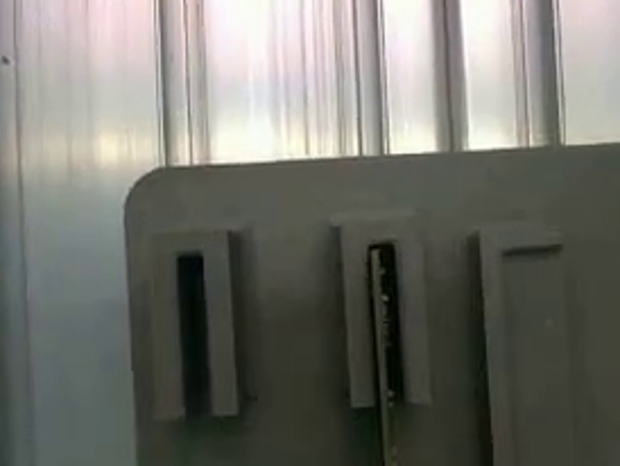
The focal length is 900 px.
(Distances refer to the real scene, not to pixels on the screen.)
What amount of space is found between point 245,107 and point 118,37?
3.2 cm

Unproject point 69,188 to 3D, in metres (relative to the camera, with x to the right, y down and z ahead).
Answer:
(-0.053, -0.010, 0.199)

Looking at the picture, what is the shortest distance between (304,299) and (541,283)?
4.9 centimetres

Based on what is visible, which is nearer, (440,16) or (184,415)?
(184,415)

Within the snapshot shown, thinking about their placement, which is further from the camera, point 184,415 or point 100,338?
point 100,338

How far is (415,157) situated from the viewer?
0.628 ft

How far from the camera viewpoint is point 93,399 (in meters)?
0.20

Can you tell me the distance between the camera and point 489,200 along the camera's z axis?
0.621 ft

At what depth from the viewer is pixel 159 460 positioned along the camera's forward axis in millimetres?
190

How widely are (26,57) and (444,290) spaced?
10.5 cm

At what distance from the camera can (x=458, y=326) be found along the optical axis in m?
0.19

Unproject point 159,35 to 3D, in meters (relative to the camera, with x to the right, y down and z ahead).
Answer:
(-0.033, -0.044, 0.201)

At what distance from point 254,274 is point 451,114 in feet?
0.19

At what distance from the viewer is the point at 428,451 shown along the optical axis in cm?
18.8

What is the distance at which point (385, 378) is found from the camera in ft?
0.56

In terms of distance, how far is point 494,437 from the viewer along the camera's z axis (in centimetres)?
17.9

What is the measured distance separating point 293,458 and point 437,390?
0.03 metres

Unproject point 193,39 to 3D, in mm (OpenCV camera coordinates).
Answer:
(-26, -43, 203)

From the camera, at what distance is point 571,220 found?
18.9cm

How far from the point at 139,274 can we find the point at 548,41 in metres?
0.10
